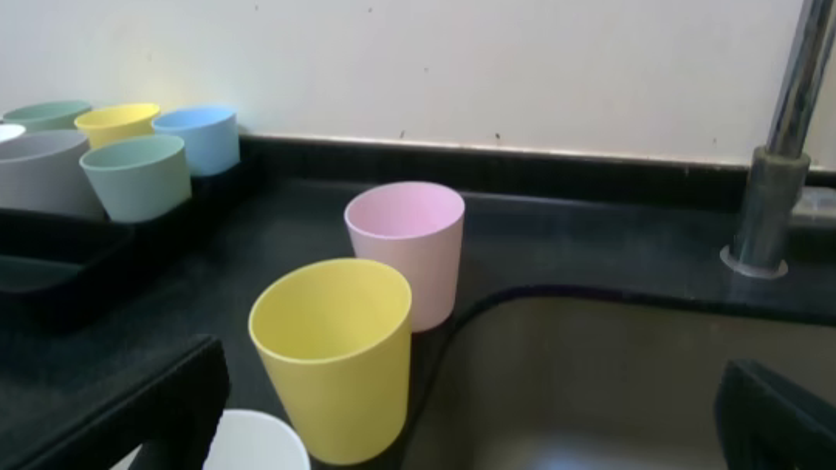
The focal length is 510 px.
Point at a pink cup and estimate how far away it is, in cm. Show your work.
Location: (407, 248)
Opposite edges: (356, 250), (459, 260)
Span in the image = √((459 - 356)² + (260 - 250)²) = 103 px
True span ≈ 6.6 cm
Distance from the camera = focal length × true span / span in the image = 510 × 6.6 / 103 = 32.7 cm
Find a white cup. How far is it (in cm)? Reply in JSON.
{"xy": [257, 444], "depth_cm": 26.0}
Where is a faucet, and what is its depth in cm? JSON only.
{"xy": [798, 98], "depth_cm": 33.1}
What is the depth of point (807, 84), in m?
0.324
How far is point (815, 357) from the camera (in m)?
0.310
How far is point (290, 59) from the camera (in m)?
0.532
